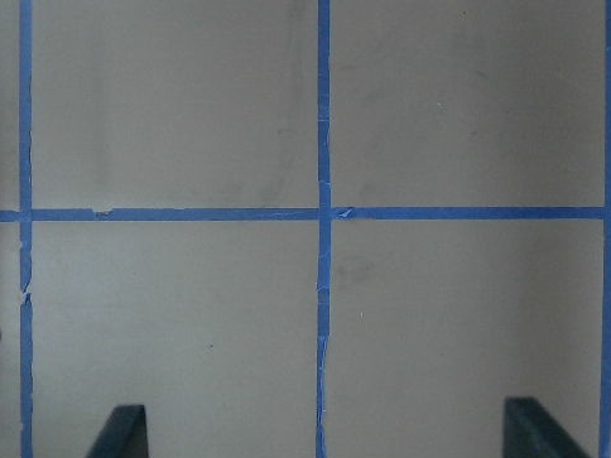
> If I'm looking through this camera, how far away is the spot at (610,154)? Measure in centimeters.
49.0 cm.
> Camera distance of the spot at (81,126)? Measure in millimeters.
Estimated at 462 mm.
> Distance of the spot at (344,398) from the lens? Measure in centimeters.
Around 49.2 cm.
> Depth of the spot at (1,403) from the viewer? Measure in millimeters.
Approximately 475 mm.
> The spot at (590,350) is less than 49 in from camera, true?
yes
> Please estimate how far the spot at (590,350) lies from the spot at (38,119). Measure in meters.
My estimate is 0.490 m.
